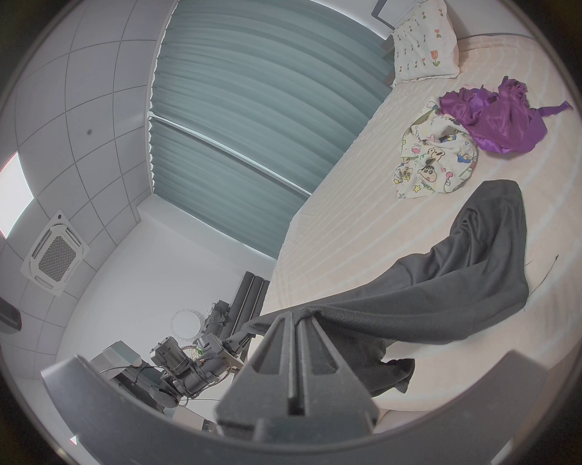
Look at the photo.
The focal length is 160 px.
the spot at pixel (238, 248) distance to camera: 281 cm.
depth reading for the spot at pixel (157, 254): 220 cm.
the spot at pixel (306, 156) depth: 159 cm.
the spot at pixel (348, 279) distance from lens: 47 cm.
closest to lens, the spot at pixel (171, 212) or the spot at pixel (353, 249): The spot at pixel (353, 249).
